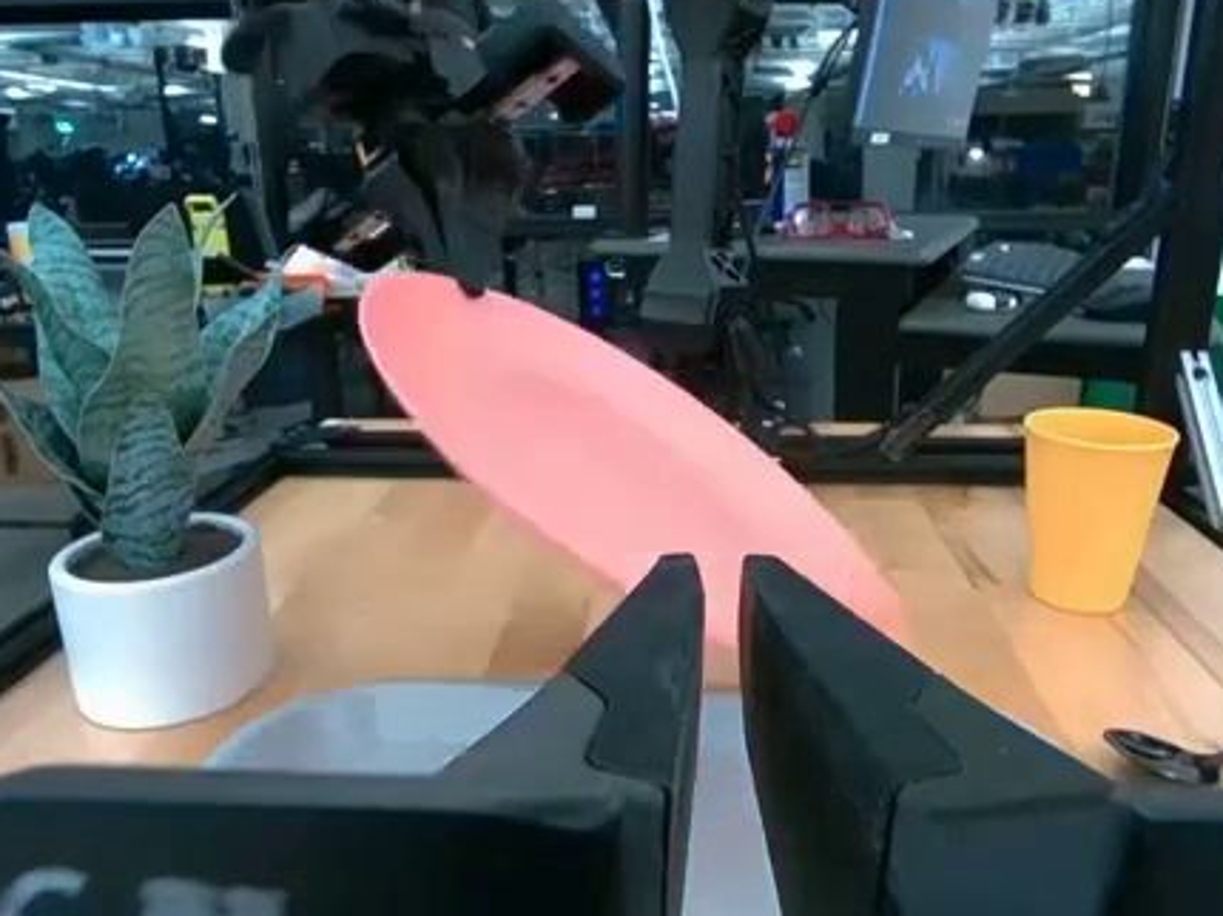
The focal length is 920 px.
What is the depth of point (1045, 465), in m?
0.536
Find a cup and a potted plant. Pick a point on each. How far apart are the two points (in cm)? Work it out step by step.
Cup: at (1096, 450), depth ≈ 50.9 cm
Potted plant: at (160, 578), depth ≈ 41.8 cm
Gap in the image plane ≈ 47.6 cm
Depth gap = 50.9 - 41.8 = 9.1 cm
Straight-line distance = sqrt(gap in the image plane^2 + depth gap^2) = sqrt(47.6^2 + 9.1^2) = 48.5 cm
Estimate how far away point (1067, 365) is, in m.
1.069
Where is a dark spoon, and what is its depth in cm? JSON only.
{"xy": [1173, 763], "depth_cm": 39.9}
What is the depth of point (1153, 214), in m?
0.712
